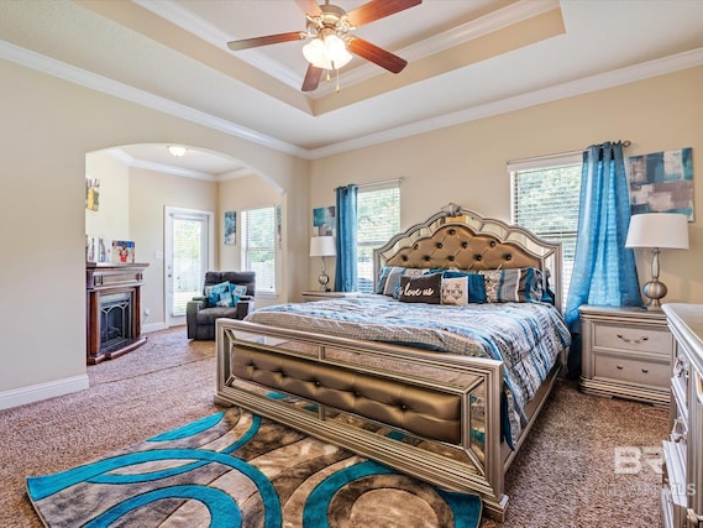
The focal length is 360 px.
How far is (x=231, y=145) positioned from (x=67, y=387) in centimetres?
296

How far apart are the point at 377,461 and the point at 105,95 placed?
371cm

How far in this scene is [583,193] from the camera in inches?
129

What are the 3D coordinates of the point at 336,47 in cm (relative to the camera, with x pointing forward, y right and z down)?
(225, -10, -136)

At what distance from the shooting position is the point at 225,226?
6858 millimetres

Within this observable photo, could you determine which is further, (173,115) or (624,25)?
(173,115)

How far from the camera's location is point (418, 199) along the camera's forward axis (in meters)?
4.32

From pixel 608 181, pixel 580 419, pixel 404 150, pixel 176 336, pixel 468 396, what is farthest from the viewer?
pixel 176 336

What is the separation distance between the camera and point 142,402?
277 cm

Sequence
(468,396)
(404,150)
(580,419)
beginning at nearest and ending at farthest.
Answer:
(468,396) < (580,419) < (404,150)

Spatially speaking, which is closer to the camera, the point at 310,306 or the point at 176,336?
the point at 310,306

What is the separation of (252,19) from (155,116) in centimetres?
146

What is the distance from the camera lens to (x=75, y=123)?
299 cm

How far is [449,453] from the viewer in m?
1.82

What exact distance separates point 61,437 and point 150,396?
71 centimetres

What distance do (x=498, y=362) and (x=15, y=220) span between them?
3524 mm

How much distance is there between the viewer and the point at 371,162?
474 centimetres

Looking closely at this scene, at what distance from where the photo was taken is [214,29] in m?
2.90

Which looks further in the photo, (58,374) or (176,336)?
(176,336)

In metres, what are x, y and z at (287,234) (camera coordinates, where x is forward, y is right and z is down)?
(5.06, -0.92, -0.42)

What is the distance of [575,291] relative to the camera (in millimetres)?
3271

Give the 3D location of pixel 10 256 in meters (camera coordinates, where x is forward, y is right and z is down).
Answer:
(2.68, -2.64, -0.06)

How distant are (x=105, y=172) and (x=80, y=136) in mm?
2353
